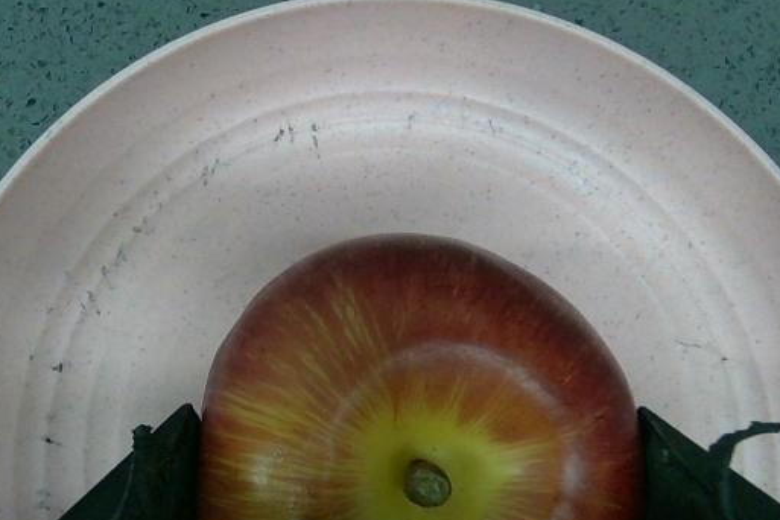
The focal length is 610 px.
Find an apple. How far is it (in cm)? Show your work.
Position in the image: (420, 485)
Edge pixels: (201, 455), (640, 455)
Apparent size = 640 - 201 = 439 px
Actual size ~ 6.5 cm
Depth = focal length * actual size / apparent size = 610 * 6.5 / 439 = 9.0 cm
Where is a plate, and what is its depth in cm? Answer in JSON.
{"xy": [295, 128], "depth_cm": 15.9}
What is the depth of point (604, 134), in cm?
16.0
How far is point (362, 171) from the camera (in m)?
0.16
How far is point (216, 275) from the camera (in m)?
0.15
